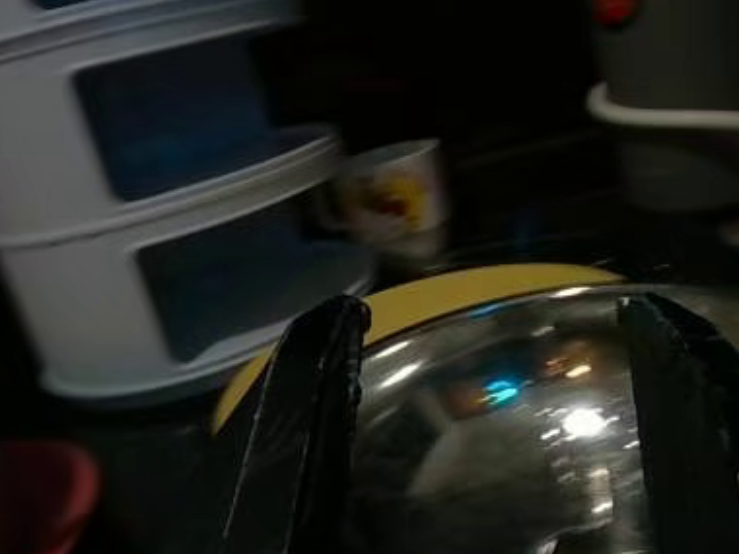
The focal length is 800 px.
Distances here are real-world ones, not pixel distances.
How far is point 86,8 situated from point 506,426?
315mm

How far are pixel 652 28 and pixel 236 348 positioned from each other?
0.327m

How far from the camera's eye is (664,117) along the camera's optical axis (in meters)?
0.497

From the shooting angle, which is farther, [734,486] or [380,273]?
[380,273]

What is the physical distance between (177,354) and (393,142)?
0.891 feet

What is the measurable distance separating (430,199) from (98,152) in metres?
0.237

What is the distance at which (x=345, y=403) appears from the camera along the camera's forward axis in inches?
3.56

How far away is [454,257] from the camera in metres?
0.570

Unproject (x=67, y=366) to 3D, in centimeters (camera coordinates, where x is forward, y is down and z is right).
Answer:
(48.5, 5.1, -17.5)

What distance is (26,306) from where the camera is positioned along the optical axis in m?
0.488

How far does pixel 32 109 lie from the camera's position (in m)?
0.421

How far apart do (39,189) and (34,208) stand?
0.013 metres

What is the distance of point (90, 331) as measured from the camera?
464 millimetres

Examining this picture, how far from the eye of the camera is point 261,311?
51.1 centimetres

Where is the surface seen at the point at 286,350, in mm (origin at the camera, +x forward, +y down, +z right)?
(92, 8, -9)

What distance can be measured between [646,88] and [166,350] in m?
0.343

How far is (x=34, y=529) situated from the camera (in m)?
0.353

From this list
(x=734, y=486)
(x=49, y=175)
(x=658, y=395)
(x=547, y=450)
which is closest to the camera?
(x=734, y=486)

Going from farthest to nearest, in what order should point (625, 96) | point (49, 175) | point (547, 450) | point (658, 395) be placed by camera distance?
point (625, 96), point (49, 175), point (547, 450), point (658, 395)

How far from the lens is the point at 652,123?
1.651ft

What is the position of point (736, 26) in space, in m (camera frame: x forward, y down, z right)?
(0.482, -0.161, 0.235)

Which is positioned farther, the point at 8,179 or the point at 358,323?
the point at 8,179

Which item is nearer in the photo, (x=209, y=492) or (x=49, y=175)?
(x=209, y=492)
